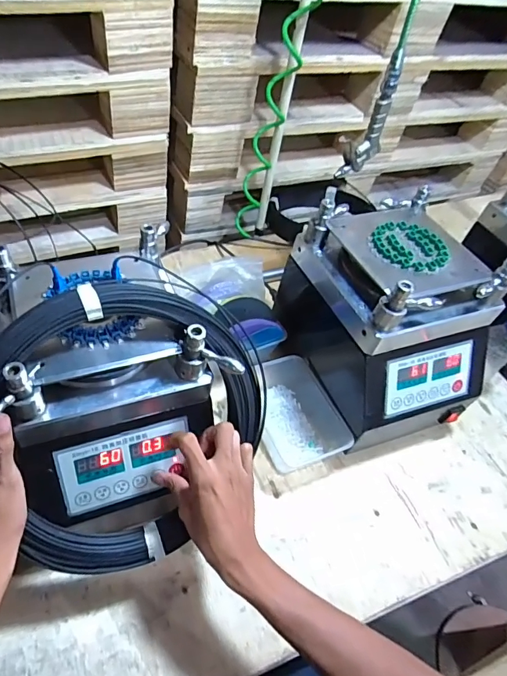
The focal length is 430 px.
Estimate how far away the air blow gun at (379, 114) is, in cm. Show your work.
Edge pixels: (403, 63), (333, 176)
True span ≈ 20.6 cm
Span in the image = √((403 - 333)² + (176 - 63)²) = 133 px
Depth = focal length · true span / span in the image = 430 · 20.6 / 133 = 66.6 cm
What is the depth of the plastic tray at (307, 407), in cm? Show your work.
Edge pixels: (272, 360), (317, 463)
True span ≈ 18.0 cm
Span in the image = √((317 - 272)² + (463 - 360)²) = 112 px
Depth = focal length · true span / span in the image = 430 · 18.0 / 112 = 69.1 cm
